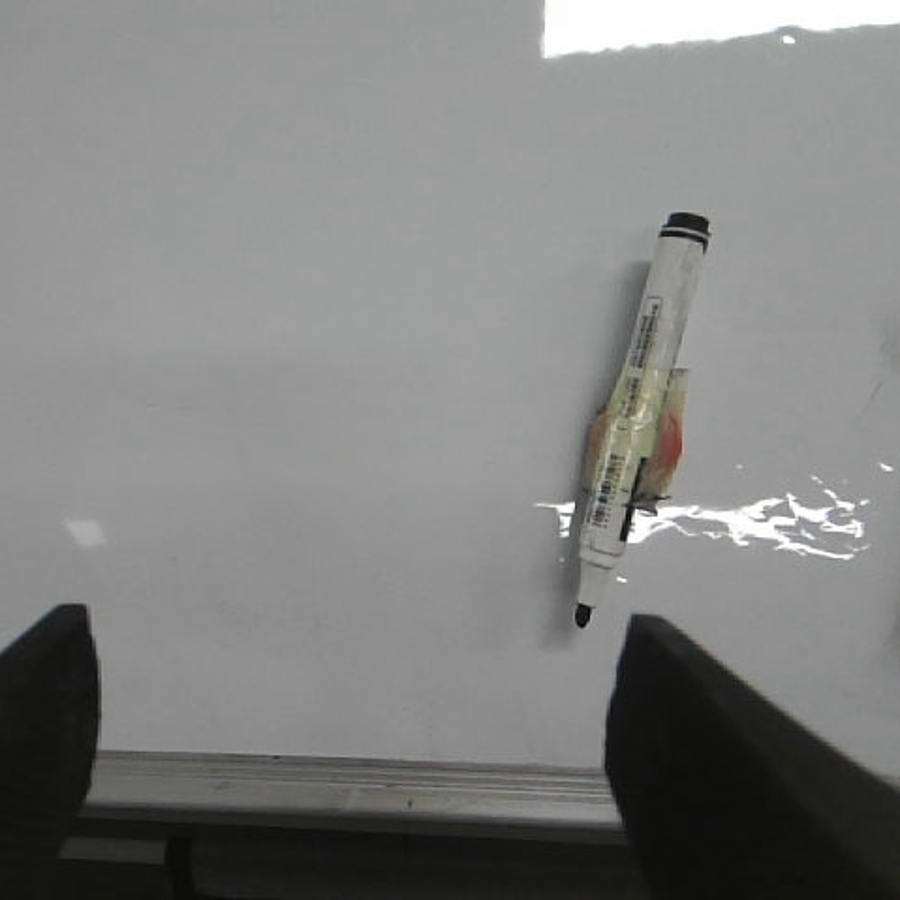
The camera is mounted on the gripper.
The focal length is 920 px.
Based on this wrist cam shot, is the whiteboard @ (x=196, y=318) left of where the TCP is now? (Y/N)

Y

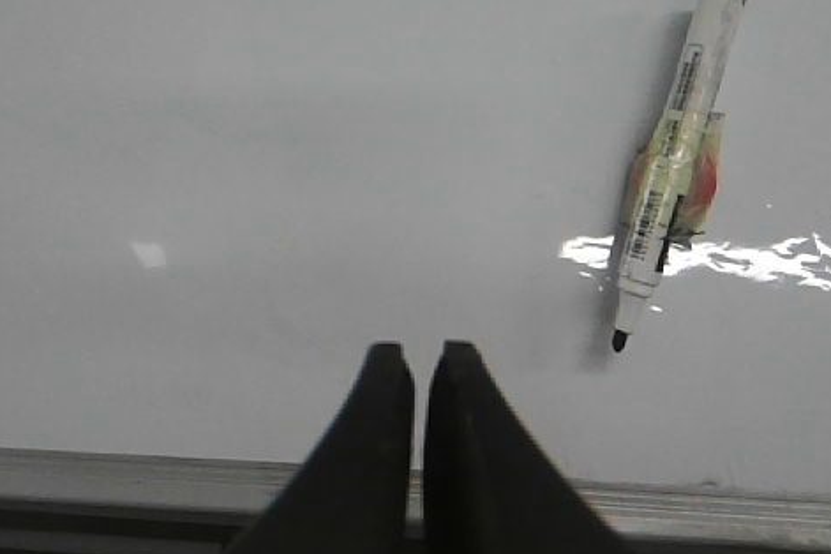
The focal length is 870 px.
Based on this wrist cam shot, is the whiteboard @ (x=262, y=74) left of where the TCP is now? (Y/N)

Y

